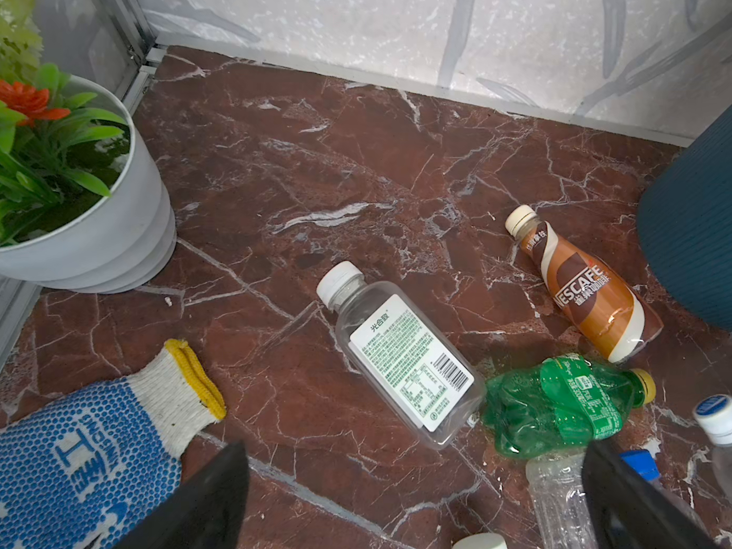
> distance from camera to the spot at pixel 520,260? In inches, please.
14
> distance from camera to the green-and-white label at 404,363? In inches, please.
11
> distance from camera to the spot at pixel 40,407? In inches, please.
12
> distance from camera to the spot at pixel 191,18? In inches, please.
18
> distance from camera to the spot at pixel 720,15? In inches, please.
13
> distance from camera to the spot at pixel 18,48? In inches, please.
9
